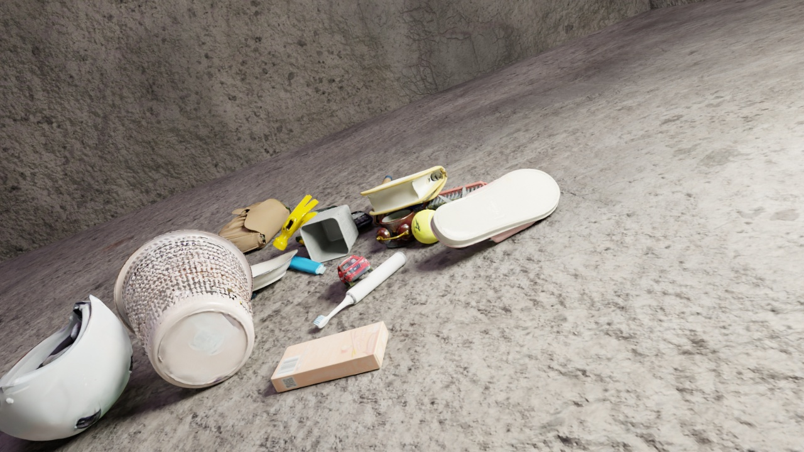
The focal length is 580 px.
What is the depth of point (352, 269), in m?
0.998
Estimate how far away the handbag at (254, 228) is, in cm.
153.9
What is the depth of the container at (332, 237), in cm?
125.9
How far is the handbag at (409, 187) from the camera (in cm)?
122.8
